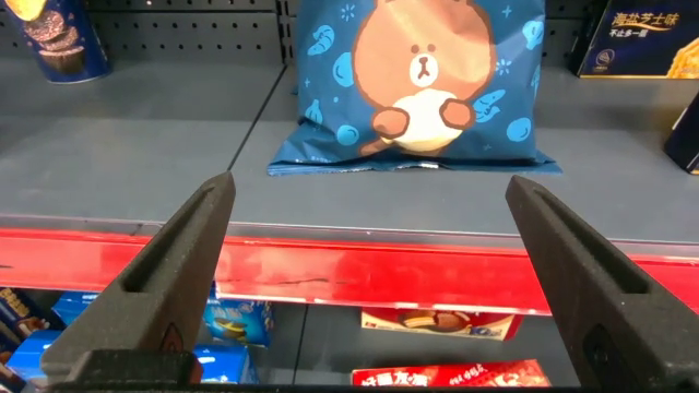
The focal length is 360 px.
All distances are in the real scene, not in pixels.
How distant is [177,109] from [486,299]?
0.318 m

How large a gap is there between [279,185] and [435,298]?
0.126 meters

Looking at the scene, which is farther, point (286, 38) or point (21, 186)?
point (286, 38)

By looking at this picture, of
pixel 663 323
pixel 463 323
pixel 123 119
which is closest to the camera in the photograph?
pixel 663 323

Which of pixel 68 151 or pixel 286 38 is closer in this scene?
pixel 68 151

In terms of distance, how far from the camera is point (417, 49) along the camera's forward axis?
0.684ft

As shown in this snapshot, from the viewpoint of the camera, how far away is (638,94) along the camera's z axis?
349mm

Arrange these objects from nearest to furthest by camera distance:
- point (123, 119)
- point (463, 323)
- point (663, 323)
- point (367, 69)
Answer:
1. point (663, 323)
2. point (367, 69)
3. point (123, 119)
4. point (463, 323)

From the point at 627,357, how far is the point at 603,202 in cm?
19.4

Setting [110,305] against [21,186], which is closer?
[110,305]

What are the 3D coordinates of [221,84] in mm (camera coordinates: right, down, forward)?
(-139, -121, 391)

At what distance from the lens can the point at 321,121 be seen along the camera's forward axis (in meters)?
0.234

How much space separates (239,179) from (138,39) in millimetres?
319

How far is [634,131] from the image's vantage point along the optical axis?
29.4cm

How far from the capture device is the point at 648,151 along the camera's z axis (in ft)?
0.889

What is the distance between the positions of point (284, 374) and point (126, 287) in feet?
1.751

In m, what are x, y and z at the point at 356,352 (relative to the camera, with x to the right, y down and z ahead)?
(0.014, 0.250, 0.564)

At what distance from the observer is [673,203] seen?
0.735ft

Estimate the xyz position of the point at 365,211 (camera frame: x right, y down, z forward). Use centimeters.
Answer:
(1.1, 1.0, 22.2)

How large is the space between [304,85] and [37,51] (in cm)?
33.9

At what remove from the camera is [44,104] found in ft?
1.192

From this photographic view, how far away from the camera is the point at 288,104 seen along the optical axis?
1.144 feet

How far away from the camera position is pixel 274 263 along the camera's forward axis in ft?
0.707
